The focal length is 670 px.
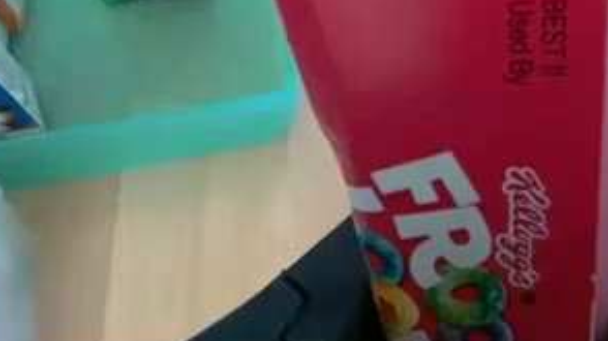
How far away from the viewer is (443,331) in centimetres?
7.4

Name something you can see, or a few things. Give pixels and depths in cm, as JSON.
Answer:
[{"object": "green tray", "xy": [158, 79], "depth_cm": 42.6}]

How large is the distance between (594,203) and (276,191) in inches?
13.07

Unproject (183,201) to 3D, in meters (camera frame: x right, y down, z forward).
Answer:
(-0.066, 0.016, 0.395)

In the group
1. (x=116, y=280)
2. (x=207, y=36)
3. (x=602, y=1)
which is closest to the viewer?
(x=602, y=1)

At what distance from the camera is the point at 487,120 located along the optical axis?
0.198 ft

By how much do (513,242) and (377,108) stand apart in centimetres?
2.0

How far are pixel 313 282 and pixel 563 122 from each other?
0.106 ft

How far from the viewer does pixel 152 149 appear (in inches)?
15.17

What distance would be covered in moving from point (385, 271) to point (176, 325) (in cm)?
31.4

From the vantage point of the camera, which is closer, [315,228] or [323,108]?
[323,108]

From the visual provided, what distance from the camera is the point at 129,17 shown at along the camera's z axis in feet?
1.45

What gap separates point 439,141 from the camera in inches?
2.45

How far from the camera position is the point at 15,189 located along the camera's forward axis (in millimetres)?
399

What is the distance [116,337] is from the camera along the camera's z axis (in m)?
0.37

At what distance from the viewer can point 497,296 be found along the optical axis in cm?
7.0

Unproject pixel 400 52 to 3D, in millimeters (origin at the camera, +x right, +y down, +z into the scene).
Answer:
(9, -11, 59)

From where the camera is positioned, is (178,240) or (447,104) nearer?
(447,104)
